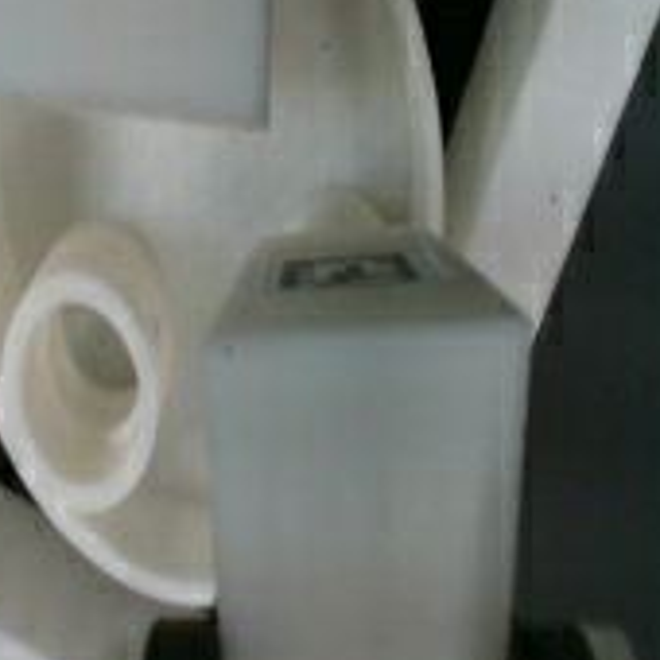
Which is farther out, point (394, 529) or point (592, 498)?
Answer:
point (592, 498)
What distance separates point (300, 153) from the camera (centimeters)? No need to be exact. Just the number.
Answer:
15
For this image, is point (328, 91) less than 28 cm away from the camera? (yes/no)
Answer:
yes
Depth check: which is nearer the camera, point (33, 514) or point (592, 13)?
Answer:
point (592, 13)
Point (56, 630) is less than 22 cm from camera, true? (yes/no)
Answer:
yes
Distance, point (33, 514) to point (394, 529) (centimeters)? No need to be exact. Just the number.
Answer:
12
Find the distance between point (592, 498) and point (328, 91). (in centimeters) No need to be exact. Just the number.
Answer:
11
